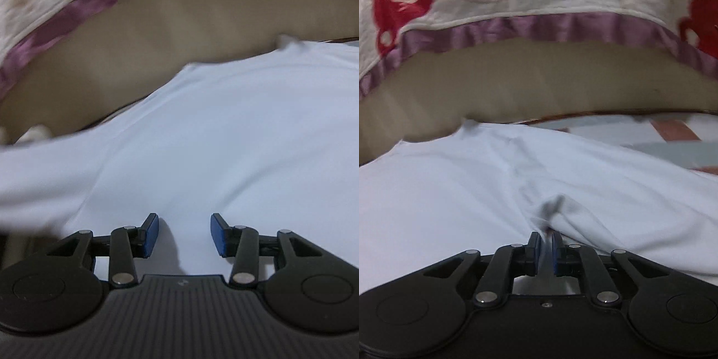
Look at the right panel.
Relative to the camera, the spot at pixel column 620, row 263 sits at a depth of 77 millimeters.
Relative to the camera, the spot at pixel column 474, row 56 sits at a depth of 283 millimeters.
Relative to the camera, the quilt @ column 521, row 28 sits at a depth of 254 millimeters.
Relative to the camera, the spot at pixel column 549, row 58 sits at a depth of 289 millimeters.
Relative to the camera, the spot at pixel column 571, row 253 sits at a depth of 97 millimeters.
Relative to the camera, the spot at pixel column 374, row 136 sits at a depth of 368 millimeters.
